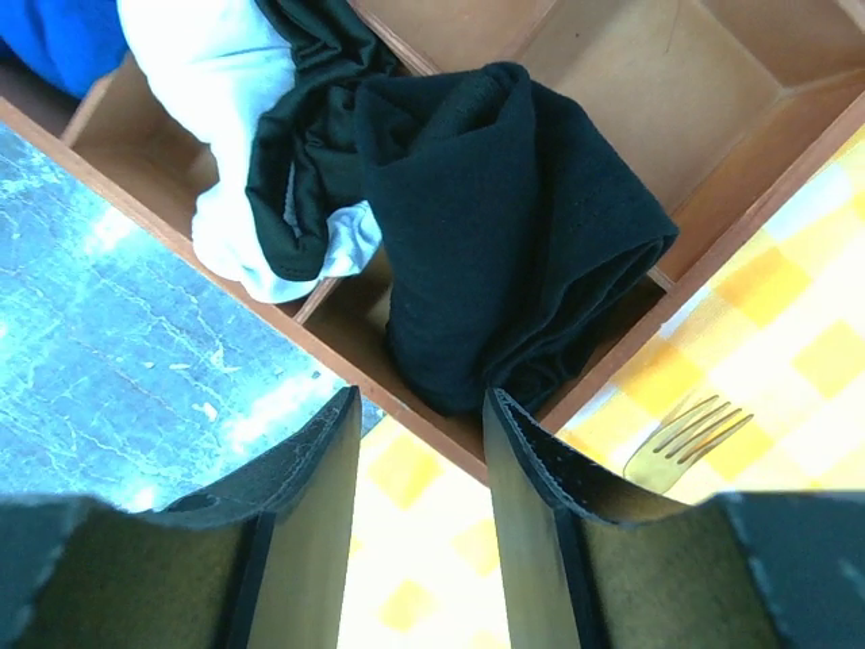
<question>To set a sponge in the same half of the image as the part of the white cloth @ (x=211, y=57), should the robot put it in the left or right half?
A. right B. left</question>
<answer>B</answer>
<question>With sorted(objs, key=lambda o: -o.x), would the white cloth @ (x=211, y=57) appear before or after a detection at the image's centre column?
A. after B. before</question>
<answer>A</answer>
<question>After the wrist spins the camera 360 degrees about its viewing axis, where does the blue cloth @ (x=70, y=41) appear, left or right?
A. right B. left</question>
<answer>B</answer>
